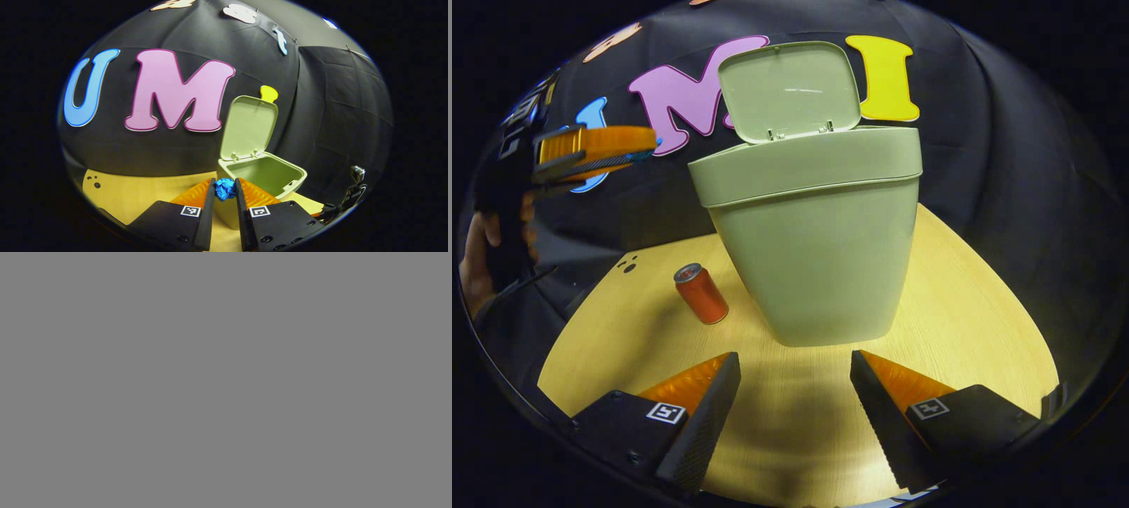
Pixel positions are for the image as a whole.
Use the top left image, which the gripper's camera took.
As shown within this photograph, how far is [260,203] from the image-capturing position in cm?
7.2

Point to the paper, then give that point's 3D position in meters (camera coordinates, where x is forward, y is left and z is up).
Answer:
(225, 189), at (0.118, -0.001, -0.081)

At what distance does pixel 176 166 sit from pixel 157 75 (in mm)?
425

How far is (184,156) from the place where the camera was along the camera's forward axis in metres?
0.446

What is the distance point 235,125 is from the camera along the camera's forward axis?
0.262m

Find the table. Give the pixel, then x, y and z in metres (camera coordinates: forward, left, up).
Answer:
(140, 190), at (0.320, 0.368, -0.307)

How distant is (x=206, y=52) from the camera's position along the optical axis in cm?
31.5

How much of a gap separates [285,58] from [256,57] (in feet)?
0.971

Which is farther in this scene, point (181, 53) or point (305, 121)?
point (305, 121)

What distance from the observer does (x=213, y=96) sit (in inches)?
15.70

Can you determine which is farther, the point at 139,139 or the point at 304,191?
the point at 304,191

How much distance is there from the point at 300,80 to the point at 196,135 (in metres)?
0.796

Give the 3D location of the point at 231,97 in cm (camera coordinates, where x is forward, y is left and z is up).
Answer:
(44.1, -3.4, 15.1)

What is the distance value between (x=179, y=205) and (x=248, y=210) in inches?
2.06

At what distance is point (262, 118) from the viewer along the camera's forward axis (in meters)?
0.301

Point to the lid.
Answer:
[249, 126]

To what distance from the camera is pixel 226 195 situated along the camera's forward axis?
110 millimetres

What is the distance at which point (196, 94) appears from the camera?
366 mm

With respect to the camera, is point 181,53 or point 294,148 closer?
point 181,53

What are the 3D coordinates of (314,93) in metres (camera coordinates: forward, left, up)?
(0.553, -0.642, 0.296)

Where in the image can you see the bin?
(266, 173)
